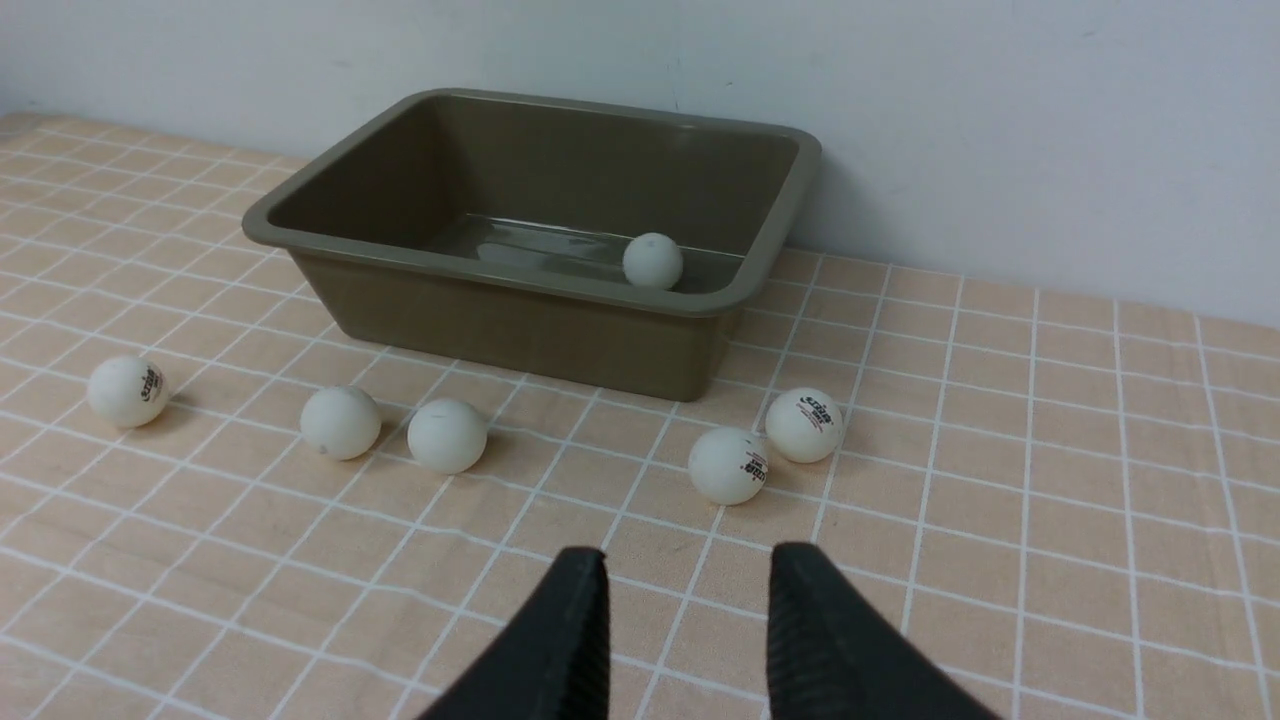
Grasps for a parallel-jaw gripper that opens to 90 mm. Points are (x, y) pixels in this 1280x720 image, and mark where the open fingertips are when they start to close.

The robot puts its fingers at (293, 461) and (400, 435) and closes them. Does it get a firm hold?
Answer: Yes

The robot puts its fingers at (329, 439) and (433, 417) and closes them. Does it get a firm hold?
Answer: No

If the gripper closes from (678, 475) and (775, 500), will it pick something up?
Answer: Yes

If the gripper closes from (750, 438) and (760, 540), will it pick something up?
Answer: No

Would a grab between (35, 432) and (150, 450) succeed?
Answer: No

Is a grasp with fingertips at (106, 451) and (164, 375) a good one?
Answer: Yes

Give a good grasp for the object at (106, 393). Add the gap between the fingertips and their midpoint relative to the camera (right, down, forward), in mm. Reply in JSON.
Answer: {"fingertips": [[76, 410], [201, 412]], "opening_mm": 76, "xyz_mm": [-300, 20, 524]}

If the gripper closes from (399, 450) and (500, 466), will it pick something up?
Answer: Yes

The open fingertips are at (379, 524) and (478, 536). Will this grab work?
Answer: No

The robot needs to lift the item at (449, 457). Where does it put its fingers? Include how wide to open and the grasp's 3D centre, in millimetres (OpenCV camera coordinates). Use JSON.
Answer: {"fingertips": [[405, 453], [498, 457]], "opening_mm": 52, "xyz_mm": [-112, 43, 489]}

